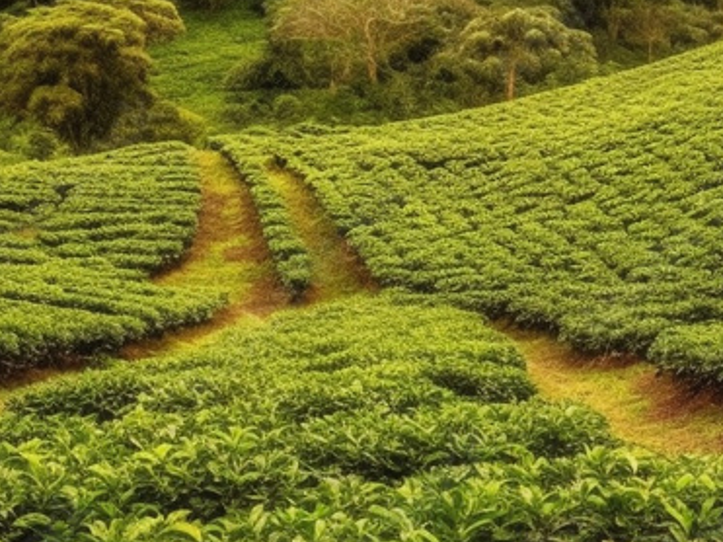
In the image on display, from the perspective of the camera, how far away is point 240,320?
24779 mm

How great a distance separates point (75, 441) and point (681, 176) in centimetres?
2328

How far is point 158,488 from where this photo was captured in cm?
658

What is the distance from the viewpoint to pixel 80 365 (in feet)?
63.5

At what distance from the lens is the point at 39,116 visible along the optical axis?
4807 cm

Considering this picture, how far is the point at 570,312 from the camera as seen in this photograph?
2028 centimetres

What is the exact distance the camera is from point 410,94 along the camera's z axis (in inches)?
2252

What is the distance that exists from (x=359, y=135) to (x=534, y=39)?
14141mm

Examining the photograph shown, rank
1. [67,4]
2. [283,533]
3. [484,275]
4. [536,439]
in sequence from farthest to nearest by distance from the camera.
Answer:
1. [67,4]
2. [484,275]
3. [536,439]
4. [283,533]

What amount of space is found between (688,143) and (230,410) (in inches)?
972

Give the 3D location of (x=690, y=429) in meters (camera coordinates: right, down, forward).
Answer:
(4.59, 2.20, 13.94)

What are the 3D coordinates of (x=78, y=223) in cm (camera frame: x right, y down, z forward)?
(-854, -154, 3238)

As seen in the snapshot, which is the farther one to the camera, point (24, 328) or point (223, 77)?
point (223, 77)

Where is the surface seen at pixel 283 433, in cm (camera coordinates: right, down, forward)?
(-60, 130, 852)

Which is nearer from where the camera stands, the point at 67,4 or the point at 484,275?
the point at 484,275

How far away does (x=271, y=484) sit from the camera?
6838 millimetres

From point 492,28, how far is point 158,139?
18.2 m

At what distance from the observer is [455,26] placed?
60442 mm

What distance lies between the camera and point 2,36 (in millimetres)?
54681

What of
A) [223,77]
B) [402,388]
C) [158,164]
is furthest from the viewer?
[223,77]

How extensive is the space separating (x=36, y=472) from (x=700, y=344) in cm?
1126

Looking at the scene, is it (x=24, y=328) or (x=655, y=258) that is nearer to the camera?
(x=24, y=328)

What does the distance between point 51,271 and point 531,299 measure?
37.6 feet
